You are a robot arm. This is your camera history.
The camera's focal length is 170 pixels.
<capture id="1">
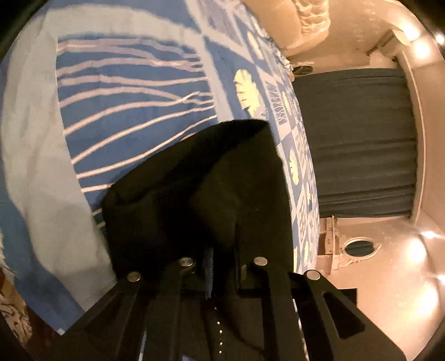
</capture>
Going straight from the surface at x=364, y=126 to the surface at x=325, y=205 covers 1750 mm.
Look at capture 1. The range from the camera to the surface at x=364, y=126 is 2047 mm.
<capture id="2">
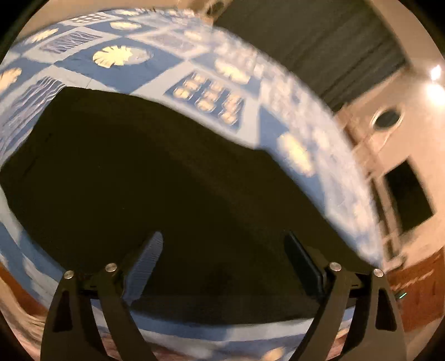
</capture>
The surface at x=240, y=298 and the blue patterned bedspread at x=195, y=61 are 516 mm apart.
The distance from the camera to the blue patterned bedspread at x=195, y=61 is 370 mm.
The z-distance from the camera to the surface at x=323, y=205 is 345 mm.
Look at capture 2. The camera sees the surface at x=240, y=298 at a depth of 146 mm.
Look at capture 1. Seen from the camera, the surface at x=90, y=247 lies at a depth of 65 mm.
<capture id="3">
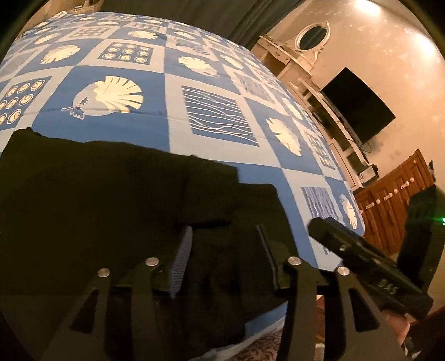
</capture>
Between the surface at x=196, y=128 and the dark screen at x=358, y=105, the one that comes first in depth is the surface at x=196, y=128.
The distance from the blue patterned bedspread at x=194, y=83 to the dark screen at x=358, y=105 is 1763 mm.
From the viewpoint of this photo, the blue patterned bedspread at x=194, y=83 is 352 mm away.
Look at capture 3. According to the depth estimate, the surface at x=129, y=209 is 137 mm from the camera.
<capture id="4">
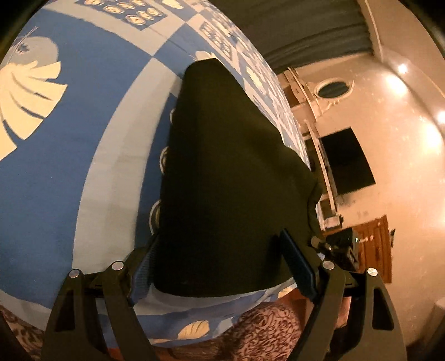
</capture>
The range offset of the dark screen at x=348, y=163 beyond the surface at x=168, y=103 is 1428 mm.
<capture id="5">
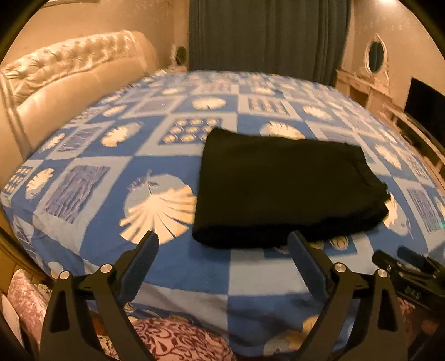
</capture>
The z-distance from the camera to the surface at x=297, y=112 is 557 mm.
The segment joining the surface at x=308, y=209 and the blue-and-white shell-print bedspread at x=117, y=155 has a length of 406 mm.
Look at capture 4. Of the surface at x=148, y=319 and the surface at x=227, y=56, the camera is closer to the surface at x=148, y=319.
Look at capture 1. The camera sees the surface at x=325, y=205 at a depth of 2999 mm.
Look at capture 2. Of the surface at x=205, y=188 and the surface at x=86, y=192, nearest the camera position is the surface at x=86, y=192.
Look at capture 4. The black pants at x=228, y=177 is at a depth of 126 mm.
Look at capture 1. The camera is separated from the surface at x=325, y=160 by 2670 mm.
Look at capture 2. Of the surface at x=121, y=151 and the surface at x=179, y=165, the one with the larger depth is the surface at x=179, y=165.
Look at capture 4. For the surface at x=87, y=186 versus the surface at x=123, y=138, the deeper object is the surface at x=123, y=138.
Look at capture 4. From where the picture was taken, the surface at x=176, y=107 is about 146 mm away.
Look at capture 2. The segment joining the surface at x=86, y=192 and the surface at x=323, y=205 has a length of 422 mm.
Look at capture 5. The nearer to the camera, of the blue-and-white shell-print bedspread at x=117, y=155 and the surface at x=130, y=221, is the surface at x=130, y=221.
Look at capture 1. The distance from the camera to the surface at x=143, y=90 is 102 mm.
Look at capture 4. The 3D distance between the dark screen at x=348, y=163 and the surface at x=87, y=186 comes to 2164 mm.
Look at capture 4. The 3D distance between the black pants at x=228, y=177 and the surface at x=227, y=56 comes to 438 mm.
